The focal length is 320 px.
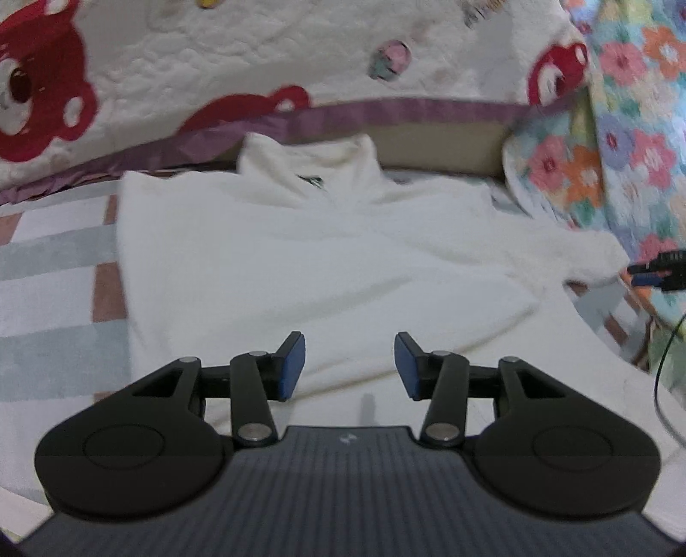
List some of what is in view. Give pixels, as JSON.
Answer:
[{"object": "checked sheet", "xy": [52, 274]}, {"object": "floral quilt", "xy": [635, 129]}, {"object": "thin black cable", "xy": [657, 377]}]

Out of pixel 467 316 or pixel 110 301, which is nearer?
pixel 110 301

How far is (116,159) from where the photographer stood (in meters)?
0.327

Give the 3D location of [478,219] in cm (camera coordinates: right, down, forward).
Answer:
(18.8, -7.1, 42.3)

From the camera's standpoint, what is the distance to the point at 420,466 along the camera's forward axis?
5.1 cm

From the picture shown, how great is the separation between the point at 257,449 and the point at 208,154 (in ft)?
1.389

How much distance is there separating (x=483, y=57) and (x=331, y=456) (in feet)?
2.098

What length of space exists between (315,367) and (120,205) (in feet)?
0.748

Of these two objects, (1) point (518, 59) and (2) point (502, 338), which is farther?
(1) point (518, 59)

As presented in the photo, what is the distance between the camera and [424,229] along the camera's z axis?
375 millimetres

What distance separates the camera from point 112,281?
0.233 metres

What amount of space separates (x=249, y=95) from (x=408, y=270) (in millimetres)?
304

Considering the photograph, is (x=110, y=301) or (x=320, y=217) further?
(x=320, y=217)

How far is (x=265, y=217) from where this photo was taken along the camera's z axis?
12.28 inches

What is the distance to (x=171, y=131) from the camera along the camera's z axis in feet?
1.129

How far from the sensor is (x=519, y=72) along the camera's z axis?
490mm

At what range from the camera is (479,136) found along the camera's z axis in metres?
0.589

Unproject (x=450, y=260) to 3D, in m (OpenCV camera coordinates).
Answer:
(0.116, -0.010, 0.346)
